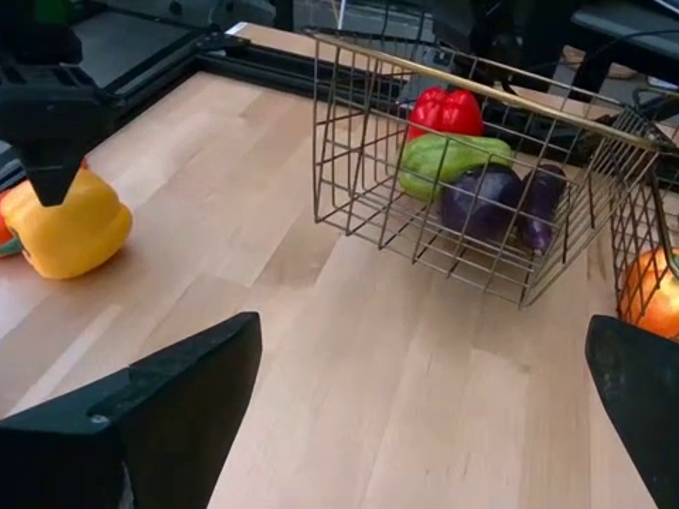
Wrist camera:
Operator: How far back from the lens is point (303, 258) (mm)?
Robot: 407 millimeters from the camera.
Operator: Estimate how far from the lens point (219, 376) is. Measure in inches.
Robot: Point (219, 376) sits about 3.5 inches away.
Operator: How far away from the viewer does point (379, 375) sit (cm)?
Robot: Point (379, 375) sits about 33.0 centimeters away.
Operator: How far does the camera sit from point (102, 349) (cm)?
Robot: That's 33.9 centimeters.
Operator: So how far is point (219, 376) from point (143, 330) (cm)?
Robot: The distance is about 29.0 centimeters.
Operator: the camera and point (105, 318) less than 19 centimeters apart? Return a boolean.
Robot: False
